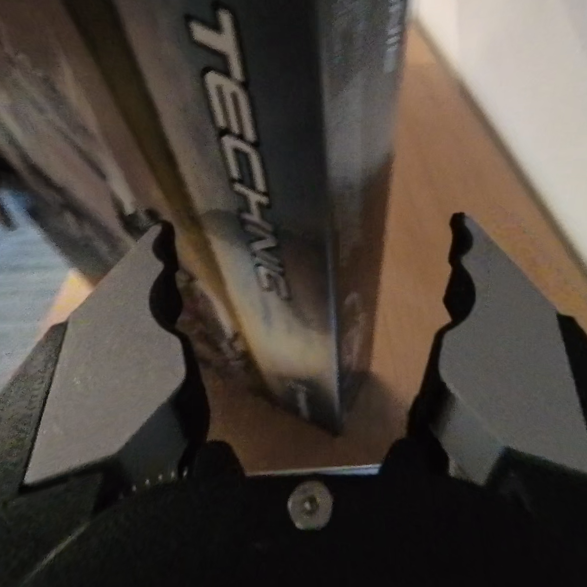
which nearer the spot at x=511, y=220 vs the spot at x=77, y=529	the spot at x=77, y=529
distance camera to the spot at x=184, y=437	8 centimeters
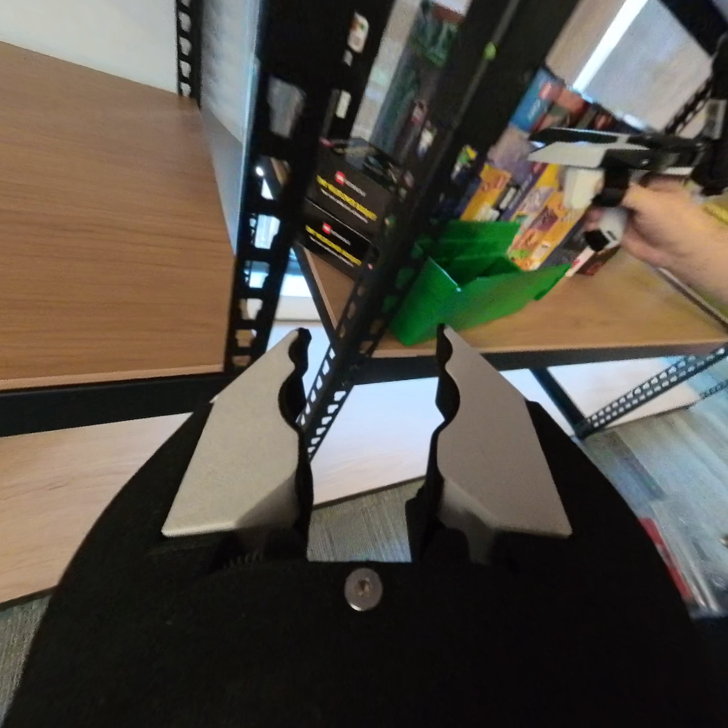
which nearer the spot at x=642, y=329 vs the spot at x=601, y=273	the spot at x=642, y=329
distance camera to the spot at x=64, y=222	31 centimeters
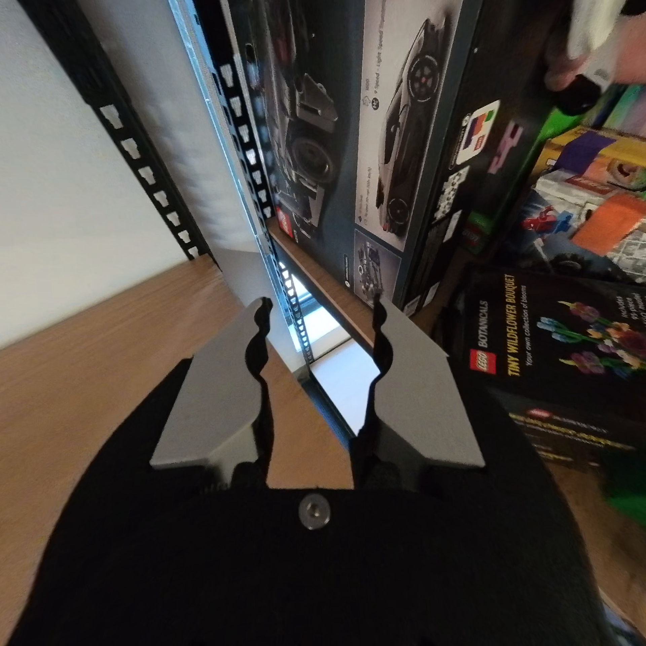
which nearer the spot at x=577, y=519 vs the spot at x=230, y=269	the spot at x=577, y=519
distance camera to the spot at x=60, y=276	36 centimeters
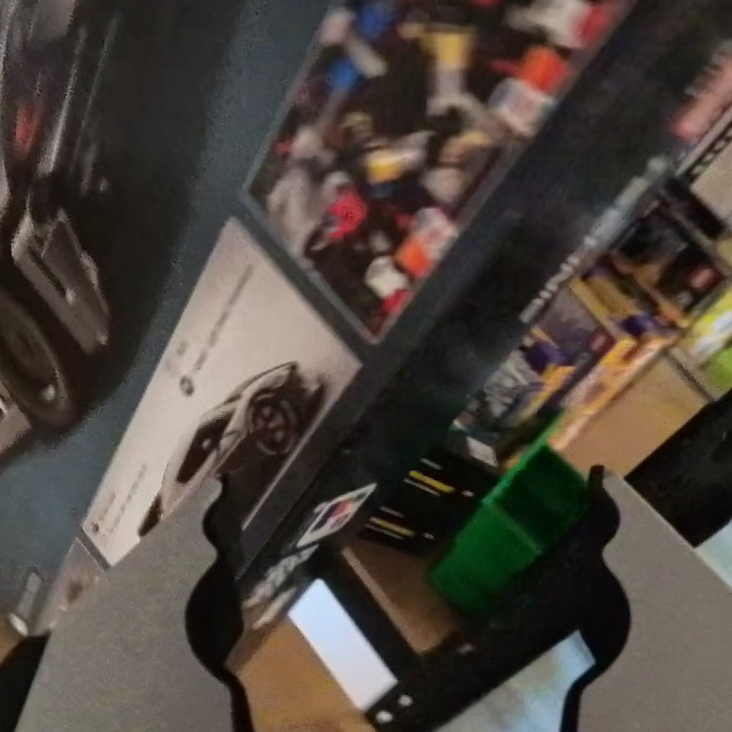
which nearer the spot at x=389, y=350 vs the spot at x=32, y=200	the spot at x=389, y=350
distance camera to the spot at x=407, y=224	18 centimeters
